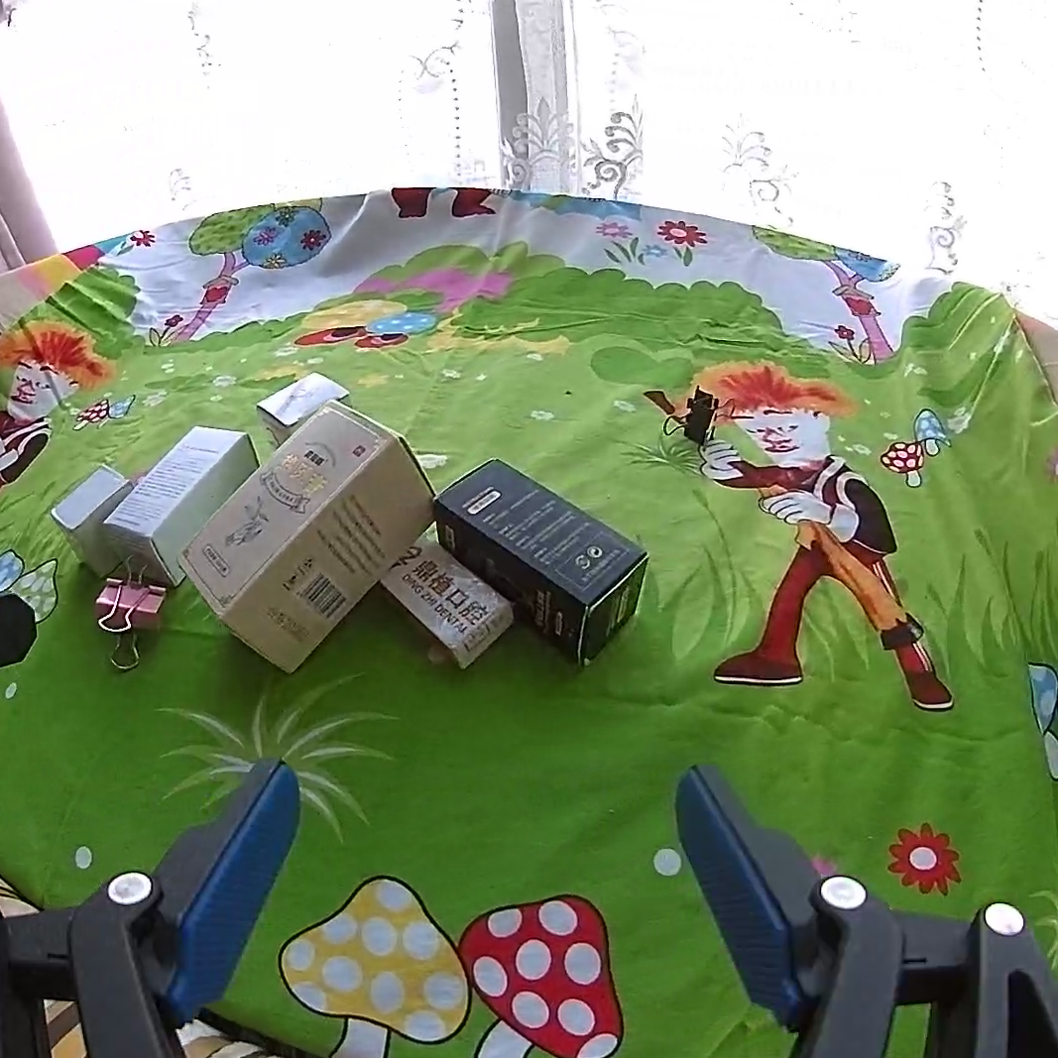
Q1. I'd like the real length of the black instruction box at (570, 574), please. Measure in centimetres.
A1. 9.0

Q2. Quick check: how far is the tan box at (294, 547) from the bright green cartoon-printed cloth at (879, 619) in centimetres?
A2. 25.7

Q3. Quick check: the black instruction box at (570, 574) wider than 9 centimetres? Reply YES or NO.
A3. NO

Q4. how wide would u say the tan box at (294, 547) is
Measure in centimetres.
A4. 9.4

